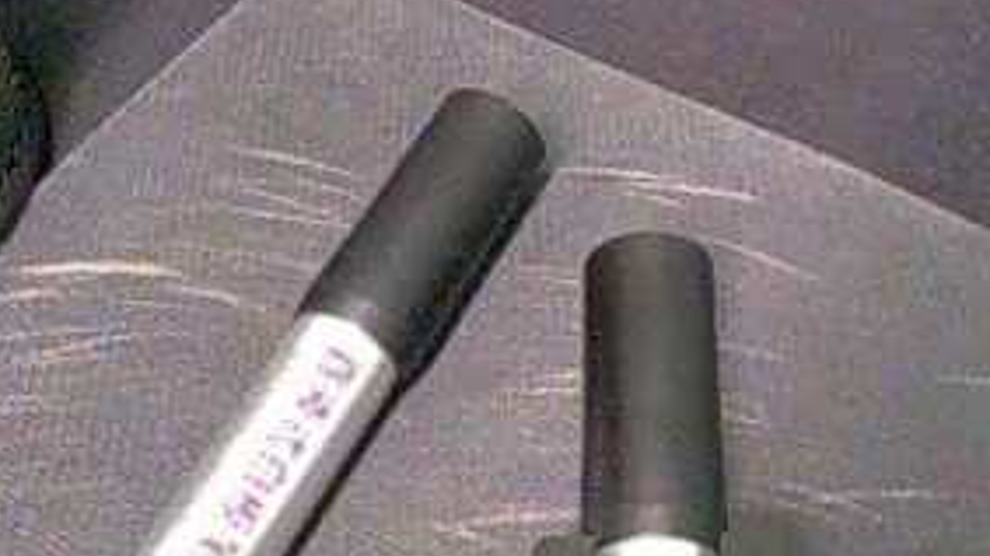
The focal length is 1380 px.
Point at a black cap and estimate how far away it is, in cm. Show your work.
Pixel: (428, 236)
Endpoints: (381, 189), (485, 260)
Apparent size = sqrt((485 - 381)^2 + (260 - 189)^2) = 126 px
Physical size: about 1.9 cm
Distance from the camera = focal length * physical size / apparent size = 1380 * 1.9 / 126 = 20.8 cm
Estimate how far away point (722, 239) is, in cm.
22.3
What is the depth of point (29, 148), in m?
0.229
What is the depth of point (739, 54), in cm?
25.0
